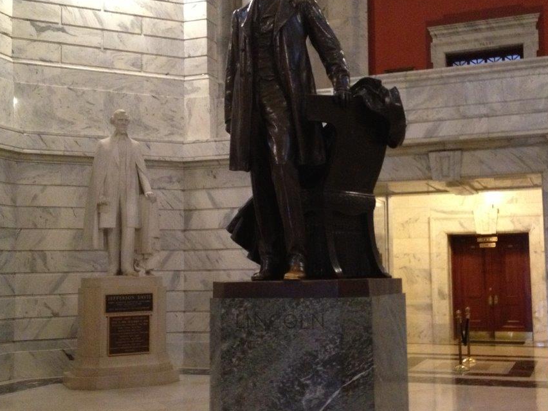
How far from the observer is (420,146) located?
34.5 ft

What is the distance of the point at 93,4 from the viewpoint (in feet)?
39.0

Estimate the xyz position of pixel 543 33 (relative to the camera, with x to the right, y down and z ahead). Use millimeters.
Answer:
(5153, -3293, 14490)

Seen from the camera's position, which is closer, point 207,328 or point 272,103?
point 272,103

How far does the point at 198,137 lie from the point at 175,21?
198cm

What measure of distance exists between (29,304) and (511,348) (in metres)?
8.53

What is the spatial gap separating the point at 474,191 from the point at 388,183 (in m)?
3.17

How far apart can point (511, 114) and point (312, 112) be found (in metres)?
6.47

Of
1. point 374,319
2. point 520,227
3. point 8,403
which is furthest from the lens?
point 520,227

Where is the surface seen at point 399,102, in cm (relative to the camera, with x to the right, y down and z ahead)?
(72, -59, 439)

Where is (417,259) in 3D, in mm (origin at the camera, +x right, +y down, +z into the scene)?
(2985, 1121, 15786)

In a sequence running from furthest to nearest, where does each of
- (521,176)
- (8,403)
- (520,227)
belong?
(520,227) > (521,176) > (8,403)

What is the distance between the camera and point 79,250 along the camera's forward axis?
36.2 feet

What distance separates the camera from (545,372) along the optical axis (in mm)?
10067

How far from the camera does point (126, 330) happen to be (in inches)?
368

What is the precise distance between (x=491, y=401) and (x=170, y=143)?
20.7ft

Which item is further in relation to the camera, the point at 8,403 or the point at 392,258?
the point at 392,258

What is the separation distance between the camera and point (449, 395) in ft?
26.5

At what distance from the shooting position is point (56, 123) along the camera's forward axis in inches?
444

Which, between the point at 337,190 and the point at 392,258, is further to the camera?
the point at 392,258

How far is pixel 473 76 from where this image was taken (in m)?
10.3

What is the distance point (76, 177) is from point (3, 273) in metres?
1.69

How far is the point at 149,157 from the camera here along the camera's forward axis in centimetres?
1156
